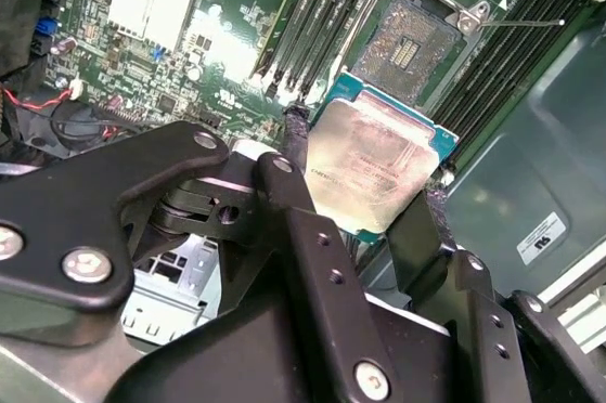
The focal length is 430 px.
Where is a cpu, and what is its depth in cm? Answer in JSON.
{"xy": [374, 169], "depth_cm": 14.2}
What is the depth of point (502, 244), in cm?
26.1
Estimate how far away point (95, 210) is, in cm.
7.0
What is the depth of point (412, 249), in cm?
13.8
